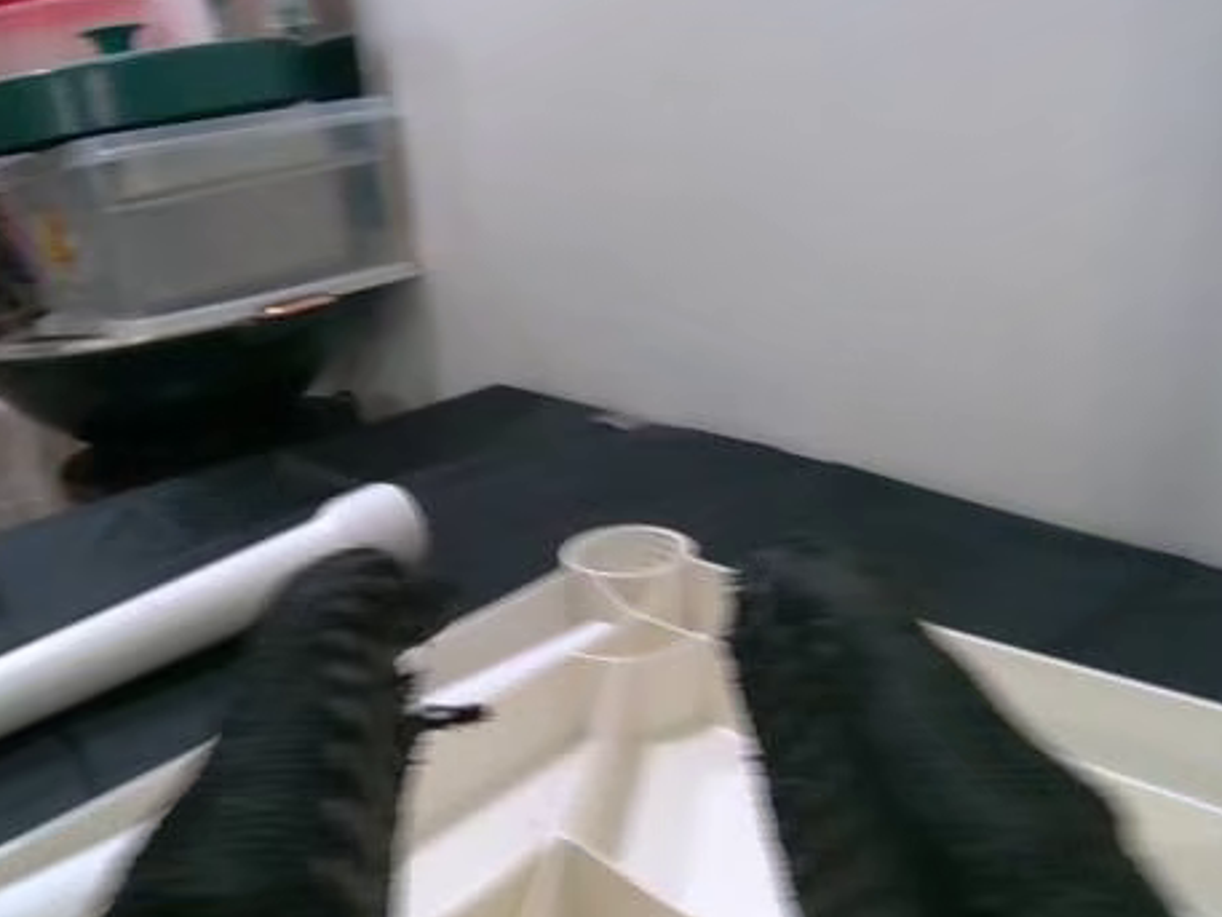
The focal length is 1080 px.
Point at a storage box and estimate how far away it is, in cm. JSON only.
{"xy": [172, 220], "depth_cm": 88.4}
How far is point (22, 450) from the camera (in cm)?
114.9
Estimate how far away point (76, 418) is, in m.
0.946
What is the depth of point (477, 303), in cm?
96.7
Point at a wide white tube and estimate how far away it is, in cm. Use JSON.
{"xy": [196, 610], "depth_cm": 51.6}
